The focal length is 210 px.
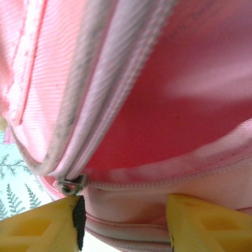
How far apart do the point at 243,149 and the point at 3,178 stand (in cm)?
28.6

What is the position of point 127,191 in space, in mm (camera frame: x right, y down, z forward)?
(1, 30, 93)

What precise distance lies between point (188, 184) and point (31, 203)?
21.9 cm

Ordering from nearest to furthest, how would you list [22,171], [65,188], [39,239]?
[39,239] → [65,188] → [22,171]

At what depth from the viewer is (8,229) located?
0.062 metres

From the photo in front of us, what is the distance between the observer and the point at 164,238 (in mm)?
98

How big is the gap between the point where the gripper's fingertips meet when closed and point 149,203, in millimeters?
11

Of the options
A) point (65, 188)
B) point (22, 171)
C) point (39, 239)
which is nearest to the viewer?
point (39, 239)

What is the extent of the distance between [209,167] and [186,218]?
0.086ft

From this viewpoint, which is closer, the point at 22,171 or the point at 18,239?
the point at 18,239

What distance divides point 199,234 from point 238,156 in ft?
0.129

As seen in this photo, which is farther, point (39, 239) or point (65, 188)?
point (65, 188)

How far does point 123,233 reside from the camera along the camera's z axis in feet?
0.336

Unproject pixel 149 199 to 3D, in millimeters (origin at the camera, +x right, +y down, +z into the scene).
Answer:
(11, 34, 95)

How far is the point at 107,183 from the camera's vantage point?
9.4 cm

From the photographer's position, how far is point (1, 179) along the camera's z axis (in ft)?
0.882

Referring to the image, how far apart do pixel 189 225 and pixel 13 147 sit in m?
0.272

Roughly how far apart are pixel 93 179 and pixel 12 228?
0.039 metres

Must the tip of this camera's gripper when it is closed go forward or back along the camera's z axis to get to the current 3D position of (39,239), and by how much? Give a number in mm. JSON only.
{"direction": "back", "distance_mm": 36}

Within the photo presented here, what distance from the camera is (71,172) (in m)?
0.080

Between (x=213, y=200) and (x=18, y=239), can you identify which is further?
(x=213, y=200)

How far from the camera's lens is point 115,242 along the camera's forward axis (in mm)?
105

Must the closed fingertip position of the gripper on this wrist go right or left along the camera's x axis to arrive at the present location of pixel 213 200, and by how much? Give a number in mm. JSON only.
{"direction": "right", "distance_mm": 39}

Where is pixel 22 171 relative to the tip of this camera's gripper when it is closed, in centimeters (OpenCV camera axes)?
(-13.3, 2.2, 16.6)

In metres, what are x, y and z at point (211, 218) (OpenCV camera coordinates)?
(0.030, 0.032, 0.071)

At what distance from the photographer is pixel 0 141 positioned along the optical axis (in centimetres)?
28.7

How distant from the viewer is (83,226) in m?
0.091
